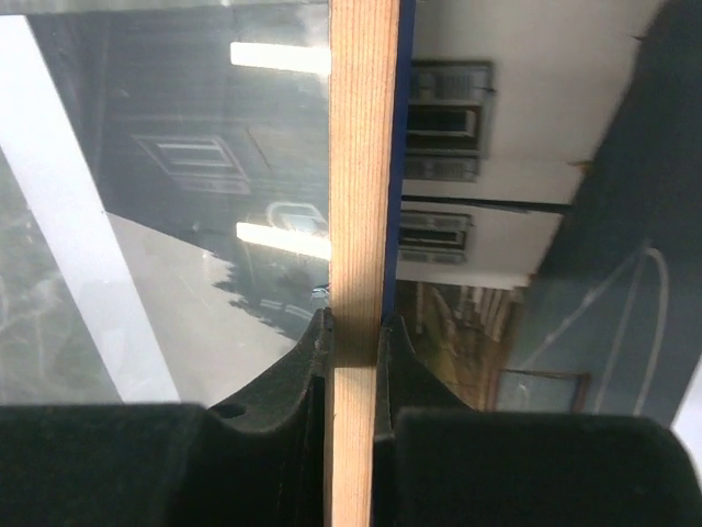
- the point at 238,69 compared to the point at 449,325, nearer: The point at 238,69.
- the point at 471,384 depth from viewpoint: 19.0 centimeters.
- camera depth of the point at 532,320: 16.4 centimeters.
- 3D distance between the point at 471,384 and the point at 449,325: 3.1 centimeters.
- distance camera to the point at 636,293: 14.6 centimeters.
